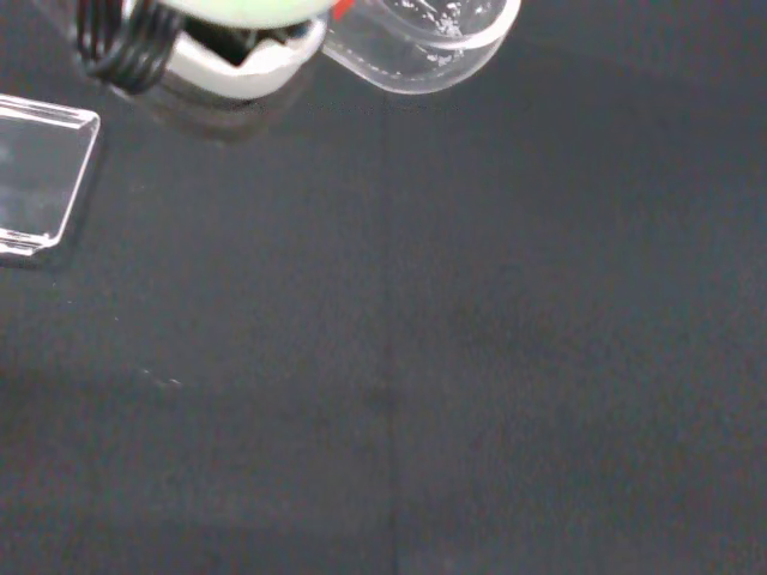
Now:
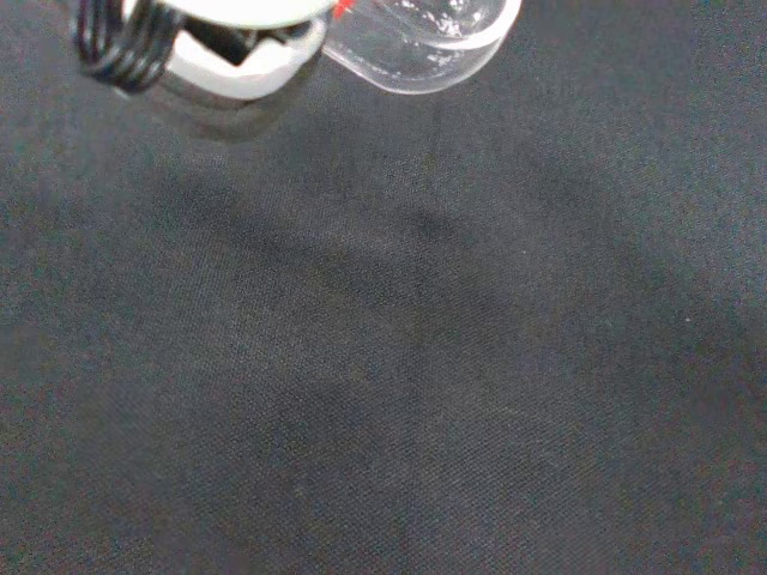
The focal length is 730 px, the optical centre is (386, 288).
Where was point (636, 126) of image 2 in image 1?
[487, 241]
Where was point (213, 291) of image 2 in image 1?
[301, 324]
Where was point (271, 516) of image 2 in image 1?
[340, 411]
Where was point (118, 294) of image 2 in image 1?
[261, 326]
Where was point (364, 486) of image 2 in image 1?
[376, 399]
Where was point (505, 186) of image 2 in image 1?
[425, 272]
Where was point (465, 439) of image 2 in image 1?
[416, 381]
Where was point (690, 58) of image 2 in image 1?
[513, 205]
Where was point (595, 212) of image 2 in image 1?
[468, 283]
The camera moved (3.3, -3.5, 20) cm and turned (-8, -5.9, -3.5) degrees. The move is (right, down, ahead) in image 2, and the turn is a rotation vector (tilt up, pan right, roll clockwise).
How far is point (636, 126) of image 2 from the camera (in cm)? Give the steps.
Same point in image 1: (487, 241)
Lens distortion: small
Corrected for the turn = (487, 241) rotated by (8, 5.9, 3.5) degrees = (574, 144)
Parallax in x = 574 - 636 = -62 px
Pixels from centre = 574 - 386 = 188 px
Depth = (focal length * move right - pixels from centre * move ahead) / parallax = (730 * 3.3 - 188 * 20) / (-62) = (2409 - 3760) / (-62) = -1351 / (-62) = 21.8 cm
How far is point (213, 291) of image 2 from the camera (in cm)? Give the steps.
Same point in image 1: (301, 324)
Lens distortion: small
Corrected for the turn = (301, 324) rotated by (8, 5.9, 3.5) degrees = (378, 219)
Parallax in x = 378 - 213 = 165 px
Pixels from centre = 378 - 386 = -8 px
Depth = (focal length * move right - pixels from centre * move ahead) / parallax = (730 * 3.3 - (-8) * 20) / 165 = (2409 - (-160)) / 165 = 2569 / 165 = 15.6 cm
